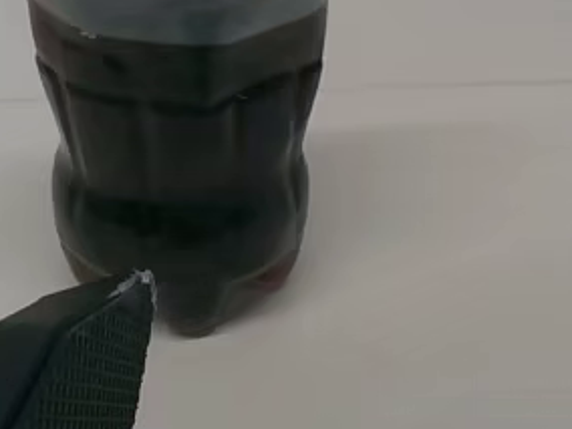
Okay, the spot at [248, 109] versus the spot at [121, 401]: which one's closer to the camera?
The spot at [121, 401]
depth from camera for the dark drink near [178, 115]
16.1 centimeters
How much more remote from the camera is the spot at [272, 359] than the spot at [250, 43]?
3.7 centimeters
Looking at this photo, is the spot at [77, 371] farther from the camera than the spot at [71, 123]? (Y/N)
N
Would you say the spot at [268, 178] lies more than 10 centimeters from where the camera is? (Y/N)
Y
